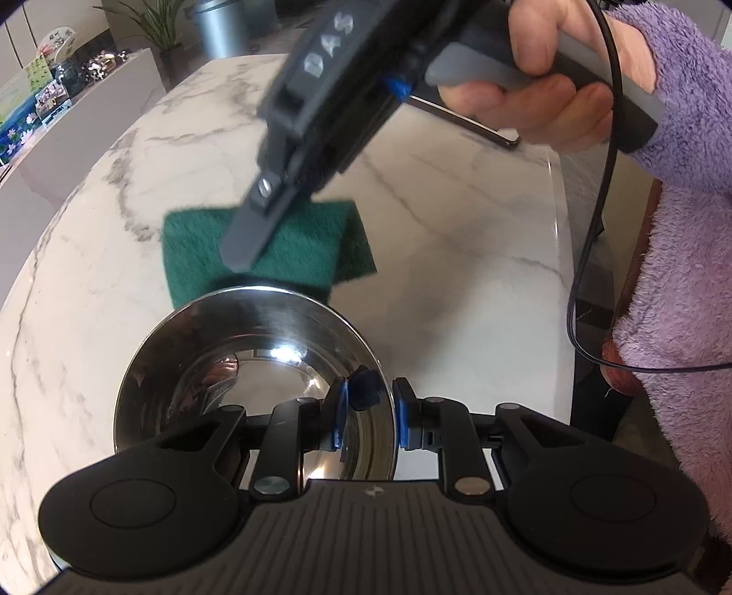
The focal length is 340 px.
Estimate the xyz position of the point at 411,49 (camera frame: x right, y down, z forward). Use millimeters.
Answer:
(16, -102, 107)

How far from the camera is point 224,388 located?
0.17 metres

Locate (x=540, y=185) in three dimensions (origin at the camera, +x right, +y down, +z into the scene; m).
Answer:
(0.168, -0.120, 0.297)

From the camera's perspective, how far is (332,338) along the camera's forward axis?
0.15m

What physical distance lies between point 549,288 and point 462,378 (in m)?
0.10

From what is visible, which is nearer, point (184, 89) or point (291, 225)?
point (291, 225)

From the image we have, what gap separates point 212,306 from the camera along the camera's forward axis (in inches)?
5.83

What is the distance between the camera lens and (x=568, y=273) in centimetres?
24.7

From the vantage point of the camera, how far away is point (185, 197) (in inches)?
11.40

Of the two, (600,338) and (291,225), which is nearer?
(291,225)

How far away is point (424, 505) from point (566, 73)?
0.545ft

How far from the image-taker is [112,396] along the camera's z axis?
19.8cm

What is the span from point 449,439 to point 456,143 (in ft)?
1.07

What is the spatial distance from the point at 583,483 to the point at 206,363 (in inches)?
6.58

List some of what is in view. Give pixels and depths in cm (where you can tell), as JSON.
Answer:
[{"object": "potted plant", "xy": [156, 22]}, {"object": "metal bin", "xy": [223, 22]}, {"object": "black cable", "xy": [582, 260]}, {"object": "grey sideboard", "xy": [68, 132]}, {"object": "shiny steel bowl", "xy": [238, 366], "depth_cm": 16.9}, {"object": "marble table", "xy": [457, 229], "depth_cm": 26.6}]

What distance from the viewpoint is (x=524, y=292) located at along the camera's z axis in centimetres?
23.9

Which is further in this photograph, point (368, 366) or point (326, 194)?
point (326, 194)

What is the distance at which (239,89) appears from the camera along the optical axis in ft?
1.31
